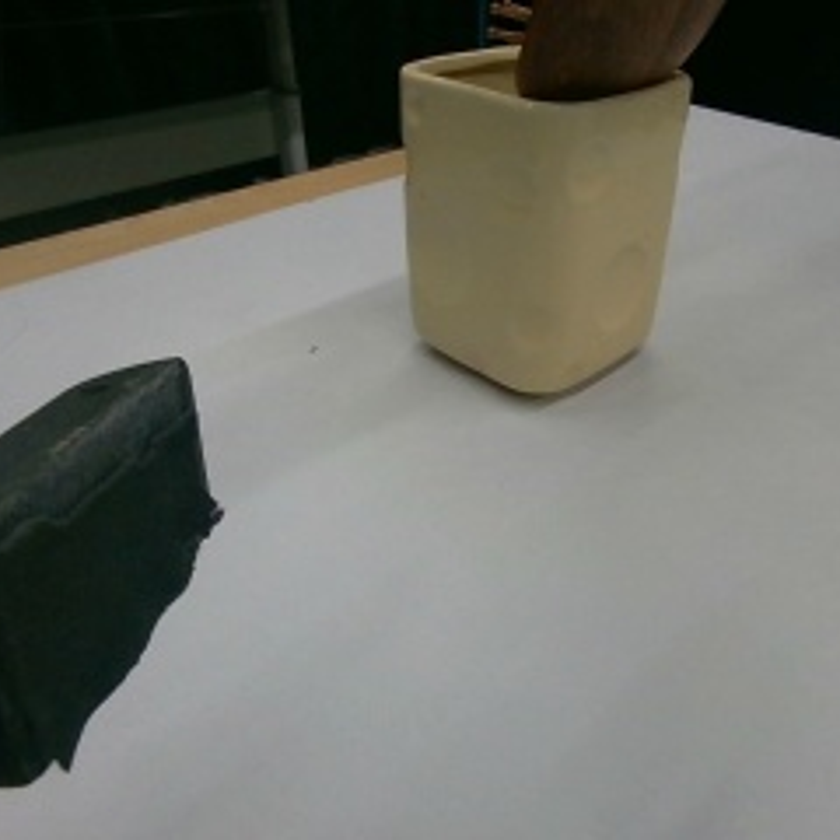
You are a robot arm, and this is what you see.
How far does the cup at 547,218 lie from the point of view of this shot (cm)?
24.7 cm

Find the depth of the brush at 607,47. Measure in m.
0.234 m

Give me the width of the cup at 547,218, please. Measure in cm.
9.9 cm

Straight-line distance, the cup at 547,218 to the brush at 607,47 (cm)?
5.5 cm

